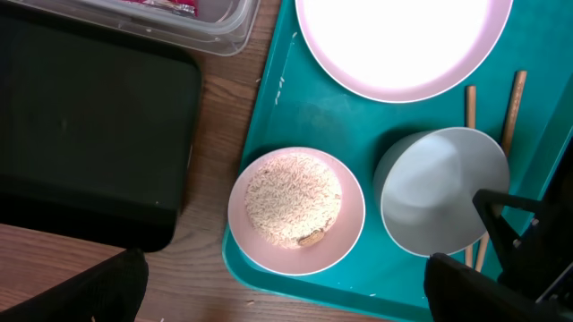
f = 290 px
(1) If someone accidentally deleted half the image and the round pale plate located at (398, 48) survived, which half went, left or right?
Solution: left
(2) Scanning sideways across the image, starting from which edge, left or right, would the round pale plate located at (398, 48) turn up later?
Solution: left
